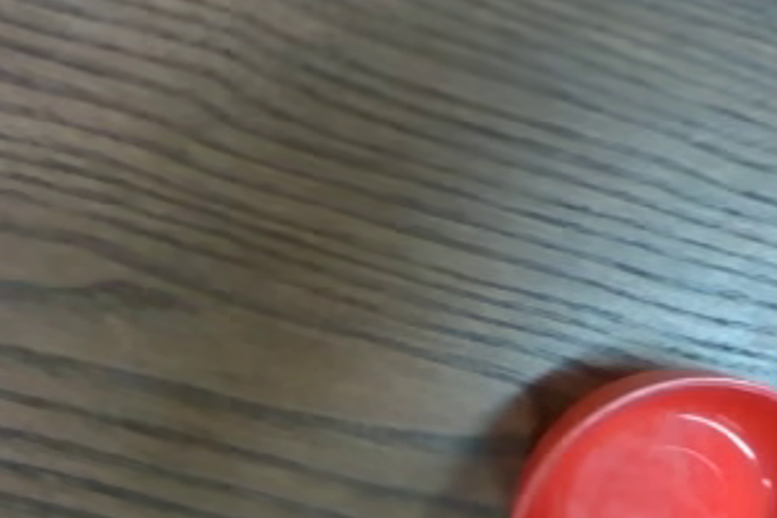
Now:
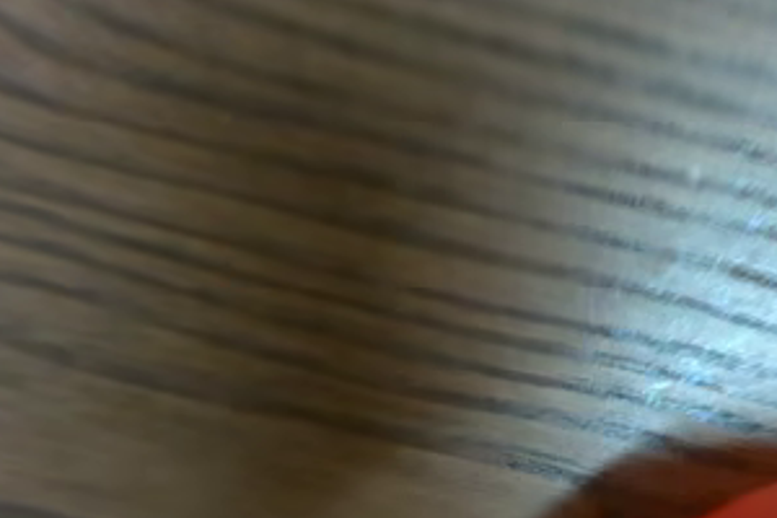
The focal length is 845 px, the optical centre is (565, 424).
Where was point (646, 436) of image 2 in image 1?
[564, 360]
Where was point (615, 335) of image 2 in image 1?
[547, 299]
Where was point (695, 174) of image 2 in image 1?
[596, 209]
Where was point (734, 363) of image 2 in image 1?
[617, 318]
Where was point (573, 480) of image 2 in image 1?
[520, 384]
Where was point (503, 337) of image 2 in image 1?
[483, 297]
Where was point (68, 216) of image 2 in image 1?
[235, 216]
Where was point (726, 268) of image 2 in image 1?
[612, 263]
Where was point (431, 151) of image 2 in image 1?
[446, 190]
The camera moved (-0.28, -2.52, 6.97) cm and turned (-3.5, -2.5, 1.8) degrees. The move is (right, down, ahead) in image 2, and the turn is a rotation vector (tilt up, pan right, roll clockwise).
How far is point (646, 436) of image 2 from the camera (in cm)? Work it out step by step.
In image 1: (564, 360)
Lens distortion: small
Corrected for the turn = (564, 360) rotated by (3.5, 2.5, -1.8) degrees = (598, 307)
Shift in y = 307 - 436 = -129 px
Pixels from centre = 307 - 424 = -117 px
Depth = (focal length * move down - pixels from centre * move ahead) / shift = (845 * (-2.52) - (-117) * 6.97) / (-129) = (-2129.4 - (-815.49)) / (-129) = -1313.91 / (-129) = 10.2 cm
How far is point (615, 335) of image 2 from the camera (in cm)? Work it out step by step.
In image 1: (547, 299)
Lens distortion: small
Corrected for the turn = (547, 299) rotated by (3.5, 2.5, -1.8) degrees = (579, 246)
Shift in y = 246 - 335 = -89 px
Pixels from centre = 246 - 424 = -178 px
Depth = (focal length * move down - pixels from centre * move ahead) / shift = (845 * (-2.52) - (-178) * 6.97) / (-89) = (-2129.4 - (-1240.66)) / (-89) = -888.74 / (-89) = 10.0 cm
